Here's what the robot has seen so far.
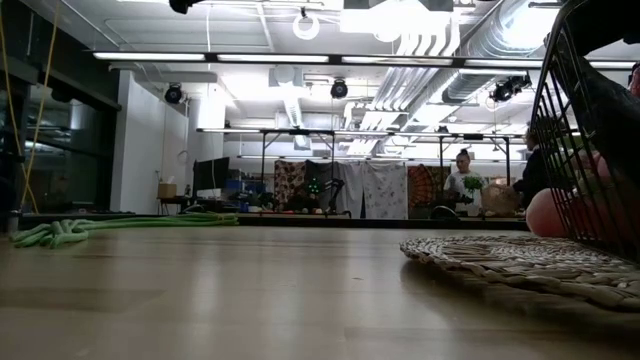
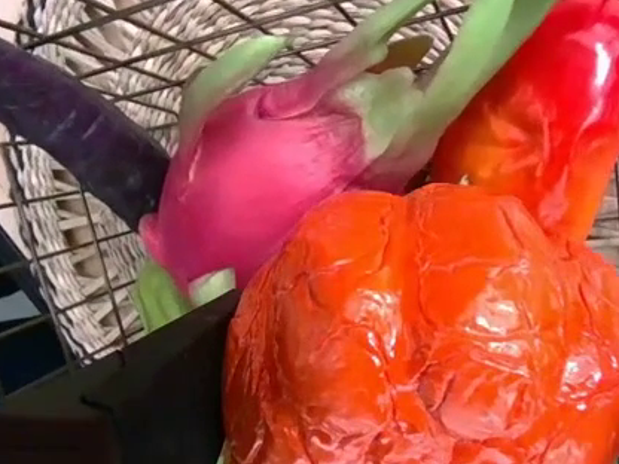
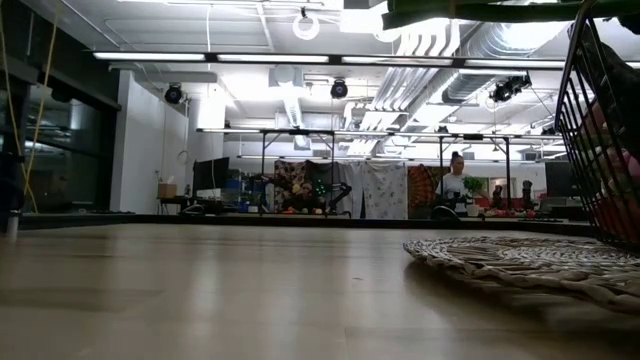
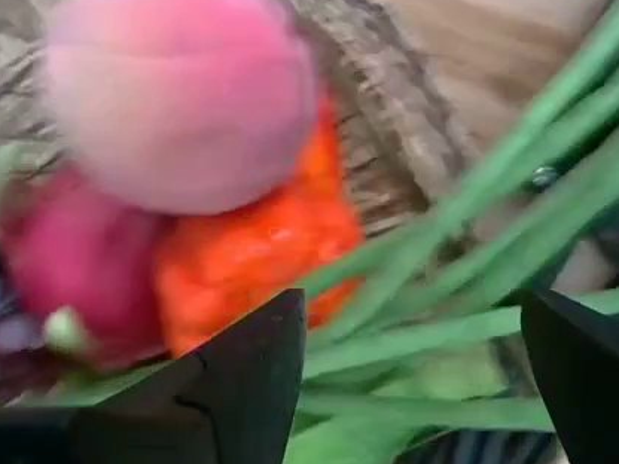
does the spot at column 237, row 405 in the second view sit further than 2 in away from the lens yep
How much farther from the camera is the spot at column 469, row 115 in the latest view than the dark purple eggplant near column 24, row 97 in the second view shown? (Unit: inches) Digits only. 3.2
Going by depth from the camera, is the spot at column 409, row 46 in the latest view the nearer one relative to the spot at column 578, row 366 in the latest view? nope
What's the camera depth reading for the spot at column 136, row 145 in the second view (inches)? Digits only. 7.9
